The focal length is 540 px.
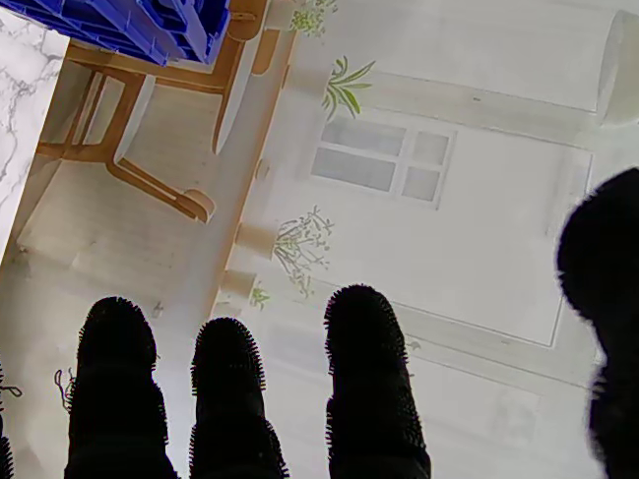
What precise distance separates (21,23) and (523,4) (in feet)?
1.887

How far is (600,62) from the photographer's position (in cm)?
65.7

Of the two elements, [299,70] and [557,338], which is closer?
[557,338]

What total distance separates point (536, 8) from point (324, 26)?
25.2 centimetres

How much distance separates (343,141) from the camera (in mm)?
661

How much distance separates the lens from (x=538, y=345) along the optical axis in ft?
2.005

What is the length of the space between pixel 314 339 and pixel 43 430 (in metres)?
0.306

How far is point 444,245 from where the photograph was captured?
63.3 centimetres

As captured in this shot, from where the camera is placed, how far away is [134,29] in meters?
0.215

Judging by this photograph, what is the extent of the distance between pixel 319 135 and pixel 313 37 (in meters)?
0.131

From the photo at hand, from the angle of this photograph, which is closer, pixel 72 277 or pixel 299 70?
pixel 72 277

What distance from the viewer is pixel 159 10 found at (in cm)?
19.5

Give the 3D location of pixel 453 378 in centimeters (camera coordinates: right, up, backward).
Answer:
(13.9, -14.7, -61.1)

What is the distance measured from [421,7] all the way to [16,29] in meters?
0.498

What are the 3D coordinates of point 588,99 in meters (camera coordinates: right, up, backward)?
(0.299, 0.159, -0.649)

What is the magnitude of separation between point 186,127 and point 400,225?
0.297m

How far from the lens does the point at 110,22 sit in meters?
0.193

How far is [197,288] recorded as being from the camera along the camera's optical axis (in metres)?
0.643

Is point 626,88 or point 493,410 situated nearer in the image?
point 493,410

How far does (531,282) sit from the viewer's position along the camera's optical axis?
621 millimetres

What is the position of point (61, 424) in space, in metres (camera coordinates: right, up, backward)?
(-0.272, -0.196, -0.544)
